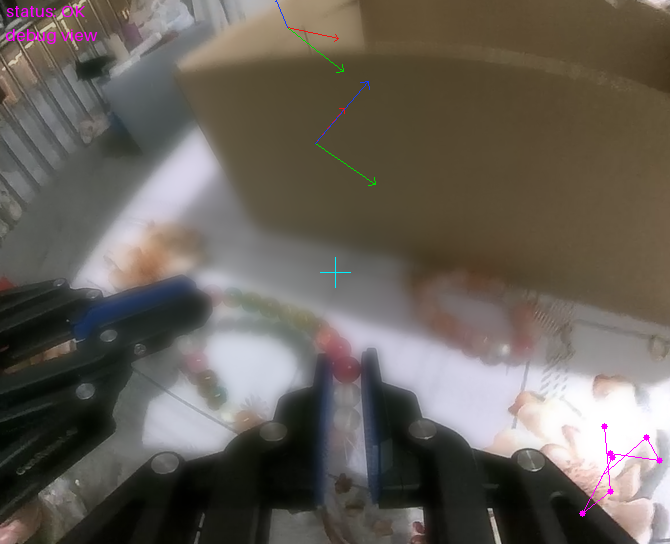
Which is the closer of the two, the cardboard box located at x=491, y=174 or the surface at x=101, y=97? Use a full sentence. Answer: Of the cardboard box located at x=491, y=174 and the surface at x=101, y=97, the camera is closer to the cardboard box located at x=491, y=174.
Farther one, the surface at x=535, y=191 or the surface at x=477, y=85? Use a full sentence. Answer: Between the surface at x=535, y=191 and the surface at x=477, y=85, the object deeper in the scene is the surface at x=535, y=191.
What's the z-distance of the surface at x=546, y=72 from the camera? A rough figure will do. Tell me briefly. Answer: The surface at x=546, y=72 is at a depth of 65mm.
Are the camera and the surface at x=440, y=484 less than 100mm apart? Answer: Yes.
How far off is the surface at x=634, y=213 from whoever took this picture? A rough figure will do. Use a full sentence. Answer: In this image, the depth of the surface at x=634, y=213 is roughly 83mm.
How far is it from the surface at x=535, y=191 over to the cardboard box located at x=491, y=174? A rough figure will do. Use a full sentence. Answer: The surface at x=535, y=191 and the cardboard box located at x=491, y=174 are 16mm apart.
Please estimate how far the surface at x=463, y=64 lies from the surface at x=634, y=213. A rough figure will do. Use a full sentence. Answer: Between the surface at x=463, y=64 and the surface at x=634, y=213, the distance is 73mm.
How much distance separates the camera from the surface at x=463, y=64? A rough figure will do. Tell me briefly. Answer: Measured from the camera, the surface at x=463, y=64 is 75mm away.
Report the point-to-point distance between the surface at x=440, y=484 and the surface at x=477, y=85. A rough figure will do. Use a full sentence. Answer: Taking depth into account, the surface at x=440, y=484 and the surface at x=477, y=85 are 96mm apart.
